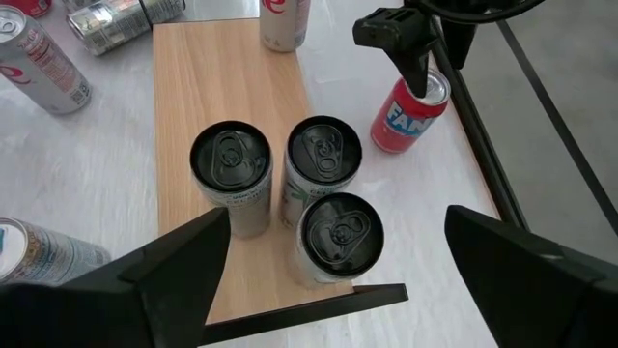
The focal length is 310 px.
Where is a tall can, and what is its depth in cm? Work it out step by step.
Pixel: (323, 158)
Edges: (283, 169), (354, 176)
Size in the image = √((354 - 283)² + (176 - 169)²) = 71 px
Actual size ≈ 5.1 cm
Depth = focal length · actual size / size in the image = 310 · 5.1 / 71 = 22.3 cm
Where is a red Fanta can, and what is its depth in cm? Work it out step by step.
Pixel: (408, 112)
Edges: (376, 143), (441, 74)
Size in the image = √((441 - 376)² + (143 - 74)²) = 95 px
Actual size ≈ 12.1 cm
Depth = focal length · actual size / size in the image = 310 · 12.1 / 95 = 39.5 cm
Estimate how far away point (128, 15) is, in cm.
43.6
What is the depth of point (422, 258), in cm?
40.7
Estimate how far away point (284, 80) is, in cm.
43.0
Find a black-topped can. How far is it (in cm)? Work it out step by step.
Pixel: (230, 150)
Edges: (195, 178), (271, 178)
Size in the image = 271 - 195 = 76 px
Actual size ≈ 5.2 cm
Depth = focal length · actual size / size in the image = 310 · 5.2 / 76 = 21.2 cm
